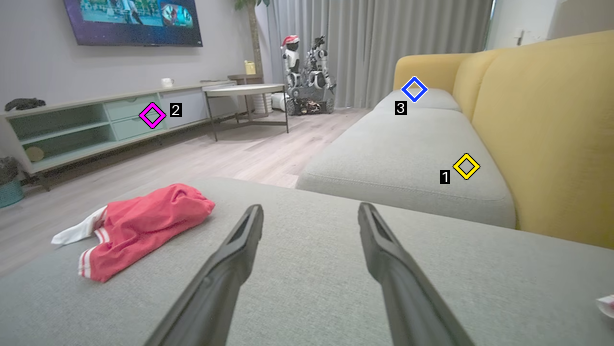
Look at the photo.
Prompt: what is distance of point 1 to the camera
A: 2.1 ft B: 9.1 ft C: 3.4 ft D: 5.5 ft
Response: A

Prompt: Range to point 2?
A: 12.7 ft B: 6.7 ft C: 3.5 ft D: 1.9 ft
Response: B

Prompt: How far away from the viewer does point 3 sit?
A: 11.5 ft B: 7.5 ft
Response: B

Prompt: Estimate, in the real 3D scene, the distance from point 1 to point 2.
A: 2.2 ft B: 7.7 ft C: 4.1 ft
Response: B

